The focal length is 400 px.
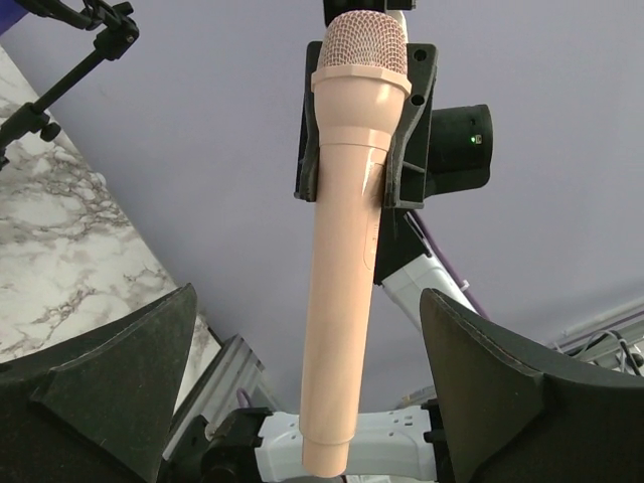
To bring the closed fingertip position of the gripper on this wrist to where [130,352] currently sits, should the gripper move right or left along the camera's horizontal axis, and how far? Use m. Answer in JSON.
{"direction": "left", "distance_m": 0.042}

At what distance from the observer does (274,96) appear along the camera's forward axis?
0.625m

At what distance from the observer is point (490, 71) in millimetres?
563

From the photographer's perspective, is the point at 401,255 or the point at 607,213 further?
the point at 607,213

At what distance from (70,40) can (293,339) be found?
0.638m

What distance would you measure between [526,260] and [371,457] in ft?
1.396

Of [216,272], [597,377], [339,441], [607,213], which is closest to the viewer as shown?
[597,377]

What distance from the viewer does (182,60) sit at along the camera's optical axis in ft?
2.042

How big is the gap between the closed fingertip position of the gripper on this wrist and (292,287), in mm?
589

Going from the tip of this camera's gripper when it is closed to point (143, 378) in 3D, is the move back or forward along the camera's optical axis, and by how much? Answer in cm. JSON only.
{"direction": "back", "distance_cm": 4.5}

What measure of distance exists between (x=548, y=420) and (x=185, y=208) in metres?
0.707

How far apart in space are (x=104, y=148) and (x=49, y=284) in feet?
0.971

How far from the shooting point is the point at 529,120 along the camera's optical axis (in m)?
0.580

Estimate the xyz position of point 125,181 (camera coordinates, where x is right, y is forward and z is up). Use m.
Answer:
(-0.355, 0.695, 0.115)

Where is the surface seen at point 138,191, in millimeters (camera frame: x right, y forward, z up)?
(-335, 702, 98)

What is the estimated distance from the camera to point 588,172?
59.7 cm

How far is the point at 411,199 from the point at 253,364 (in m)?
0.626

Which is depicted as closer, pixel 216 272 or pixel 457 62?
pixel 457 62

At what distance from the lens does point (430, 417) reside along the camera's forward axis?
0.425 m

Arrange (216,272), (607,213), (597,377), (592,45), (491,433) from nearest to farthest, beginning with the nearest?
(597,377), (491,433), (592,45), (607,213), (216,272)

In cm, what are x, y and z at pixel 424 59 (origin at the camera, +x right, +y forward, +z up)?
(6.0, 23.8, 11.4)

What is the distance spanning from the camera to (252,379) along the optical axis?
75.5cm

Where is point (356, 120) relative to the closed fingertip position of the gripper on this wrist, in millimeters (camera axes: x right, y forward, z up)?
(21, 32, 77)

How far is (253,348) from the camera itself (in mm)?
789

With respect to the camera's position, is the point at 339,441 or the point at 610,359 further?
the point at 610,359

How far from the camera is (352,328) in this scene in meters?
0.196

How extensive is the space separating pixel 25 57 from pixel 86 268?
0.380m
